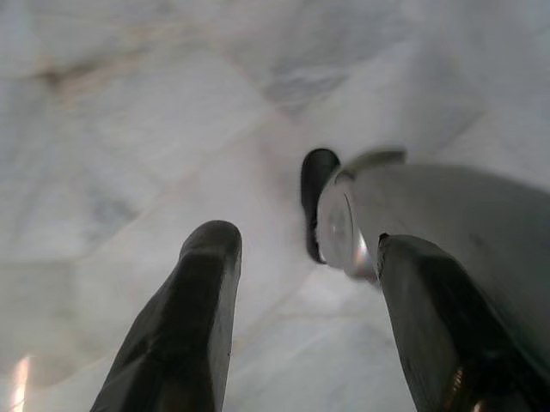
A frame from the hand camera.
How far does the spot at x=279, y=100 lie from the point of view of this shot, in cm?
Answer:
58.4 cm.
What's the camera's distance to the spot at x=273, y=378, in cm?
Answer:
66.8 cm.
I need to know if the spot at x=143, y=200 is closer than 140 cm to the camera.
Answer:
Yes.
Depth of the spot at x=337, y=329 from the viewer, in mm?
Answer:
650 mm.
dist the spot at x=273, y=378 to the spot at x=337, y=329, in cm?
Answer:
15.8 cm.
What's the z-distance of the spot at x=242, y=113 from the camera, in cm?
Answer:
58.6 cm.
